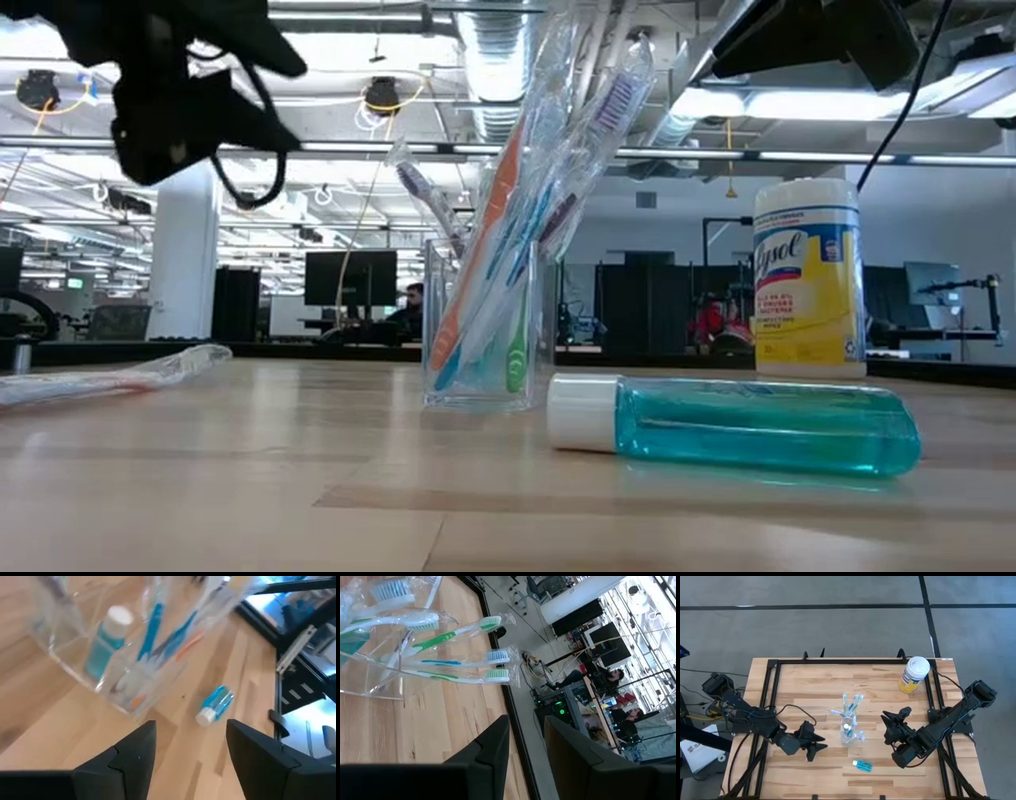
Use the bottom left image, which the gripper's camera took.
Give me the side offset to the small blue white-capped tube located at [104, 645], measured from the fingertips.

Close to 8.2 cm left.

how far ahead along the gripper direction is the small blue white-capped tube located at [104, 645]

About 11.1 cm along the axis.

